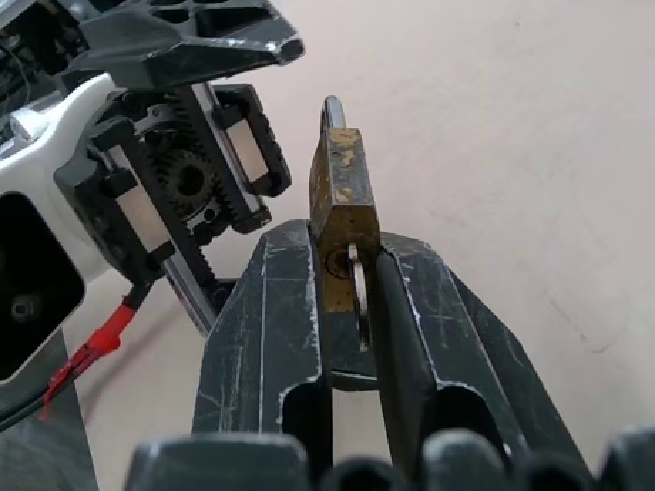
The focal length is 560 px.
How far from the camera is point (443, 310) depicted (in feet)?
0.232

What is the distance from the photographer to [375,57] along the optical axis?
39.3 cm

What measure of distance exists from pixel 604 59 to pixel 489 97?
59mm

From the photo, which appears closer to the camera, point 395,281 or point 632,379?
point 395,281

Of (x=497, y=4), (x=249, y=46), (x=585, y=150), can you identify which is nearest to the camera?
(x=249, y=46)

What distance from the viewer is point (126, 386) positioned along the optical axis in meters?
0.300

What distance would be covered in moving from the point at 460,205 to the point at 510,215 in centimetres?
2.5

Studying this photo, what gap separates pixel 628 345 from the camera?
0.200m

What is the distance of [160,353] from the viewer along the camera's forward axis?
0.305 m

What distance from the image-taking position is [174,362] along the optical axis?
29.6 centimetres

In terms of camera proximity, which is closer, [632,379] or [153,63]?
[153,63]

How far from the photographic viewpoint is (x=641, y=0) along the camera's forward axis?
0.303m

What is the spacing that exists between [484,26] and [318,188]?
0.989ft

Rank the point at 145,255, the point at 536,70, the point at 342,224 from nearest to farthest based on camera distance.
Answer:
the point at 342,224
the point at 145,255
the point at 536,70

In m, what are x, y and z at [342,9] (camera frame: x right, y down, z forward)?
(0.013, -0.200, 0.468)

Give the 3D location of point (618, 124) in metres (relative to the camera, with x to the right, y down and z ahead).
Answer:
(0.132, -0.055, 0.259)

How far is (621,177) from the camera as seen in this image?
242 millimetres

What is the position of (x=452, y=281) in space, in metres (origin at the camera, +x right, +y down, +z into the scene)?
(0.016, 0.005, 0.076)

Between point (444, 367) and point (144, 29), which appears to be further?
point (144, 29)

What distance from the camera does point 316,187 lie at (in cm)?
10.3

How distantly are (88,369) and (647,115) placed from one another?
1.034ft

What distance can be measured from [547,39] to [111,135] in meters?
0.264
